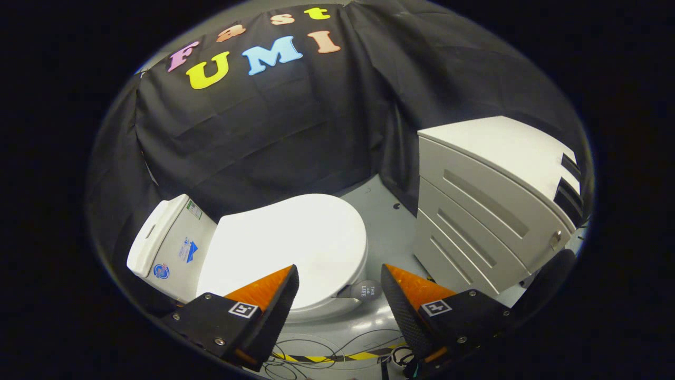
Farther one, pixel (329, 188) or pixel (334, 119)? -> Pixel (329, 188) is the more distant one.
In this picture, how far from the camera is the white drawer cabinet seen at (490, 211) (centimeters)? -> 21.1 cm.
